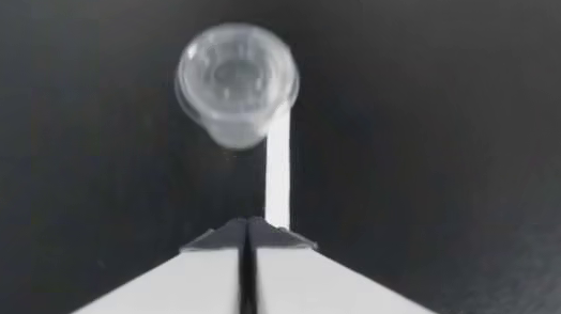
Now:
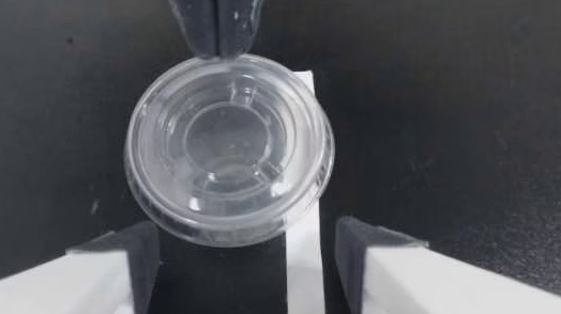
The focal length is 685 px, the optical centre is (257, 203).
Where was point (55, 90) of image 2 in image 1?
[127, 53]
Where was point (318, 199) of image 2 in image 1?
[288, 124]
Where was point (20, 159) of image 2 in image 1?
[105, 92]
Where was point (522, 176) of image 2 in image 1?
[411, 118]
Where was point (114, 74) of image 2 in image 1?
[164, 45]
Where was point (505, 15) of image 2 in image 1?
[410, 25]
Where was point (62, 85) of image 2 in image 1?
[131, 50]
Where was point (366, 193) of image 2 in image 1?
[317, 122]
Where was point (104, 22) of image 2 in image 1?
[159, 14]
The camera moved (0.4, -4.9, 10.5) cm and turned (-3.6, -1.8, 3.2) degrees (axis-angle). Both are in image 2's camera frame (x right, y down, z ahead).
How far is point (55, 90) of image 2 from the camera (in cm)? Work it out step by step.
Same point in image 1: (127, 53)
Lens distortion: small
Without the rotation = (127, 53) rotated by (3.6, 1.8, -3.2) degrees = (138, 15)
Disparity in x = 138 - 55 = 83 px
Pixels from centre = 138 - 257 = -119 px
Depth = (focal length · move right - pixels from centre · move ahead) / disparity = (685 · 0.4 - (-119) · 10.5) / 83 = (274 - (-1249.5)) / 83 = 1523.5 / 83 = 18.4 cm
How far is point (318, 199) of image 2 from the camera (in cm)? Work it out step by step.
Same point in image 1: (288, 124)
Lens distortion: small
Without the rotation = (288, 124) rotated by (3.6, 1.8, -3.2) degrees = (304, 78)
Disparity in y = 78 - 199 = -121 px
Pixels from centre = 78 - 203 = -125 px
Depth = (focal length · move down - pixels from centre · move ahead) / disparity = (685 · (-4.9) - (-125) · 10.5) / (-121) = (-3356.5 - (-1312.5)) / (-121) = -2044 / (-121) = 16.9 cm
